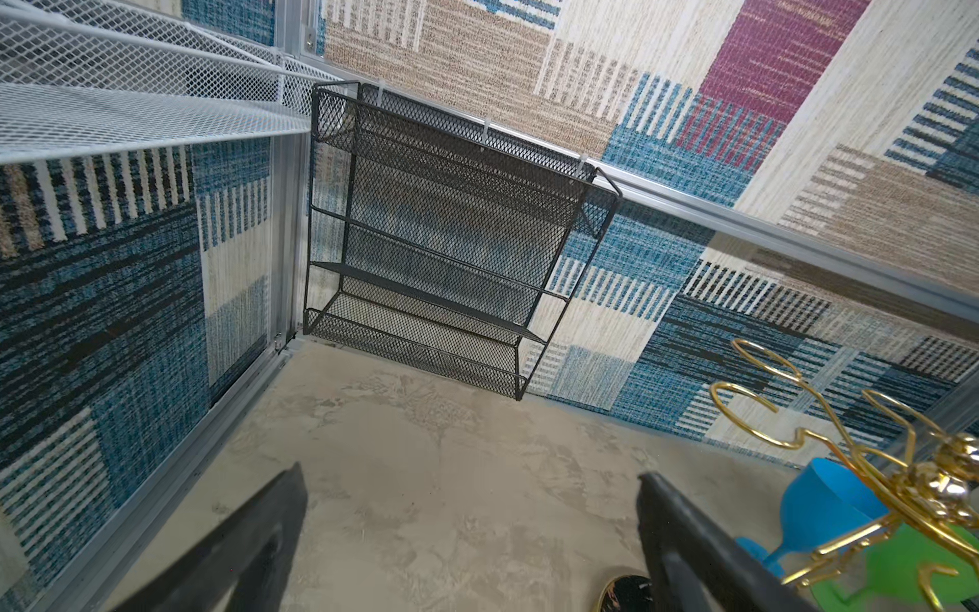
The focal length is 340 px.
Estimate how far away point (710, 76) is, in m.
0.433
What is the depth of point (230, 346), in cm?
50.2
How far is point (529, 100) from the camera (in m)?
0.459
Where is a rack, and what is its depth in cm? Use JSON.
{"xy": [440, 238], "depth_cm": 55.5}
